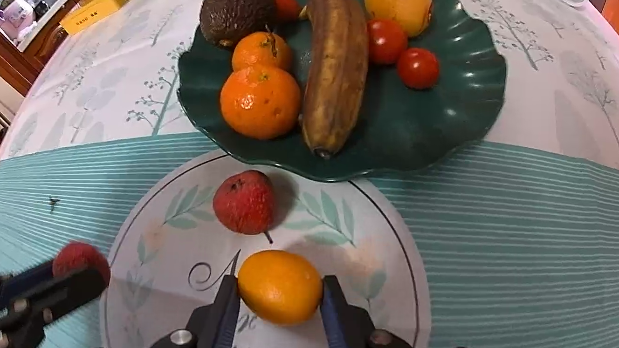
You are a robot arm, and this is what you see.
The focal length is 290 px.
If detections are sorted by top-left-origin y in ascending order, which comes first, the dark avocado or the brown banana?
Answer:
the dark avocado
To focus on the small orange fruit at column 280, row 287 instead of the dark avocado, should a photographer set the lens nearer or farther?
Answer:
nearer
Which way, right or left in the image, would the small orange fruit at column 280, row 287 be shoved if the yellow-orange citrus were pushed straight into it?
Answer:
left
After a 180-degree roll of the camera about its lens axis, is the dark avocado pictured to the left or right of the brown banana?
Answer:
right
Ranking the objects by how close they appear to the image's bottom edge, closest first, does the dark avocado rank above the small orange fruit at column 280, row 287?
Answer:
no
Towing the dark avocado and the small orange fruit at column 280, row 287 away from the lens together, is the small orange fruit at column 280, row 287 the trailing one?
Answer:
yes
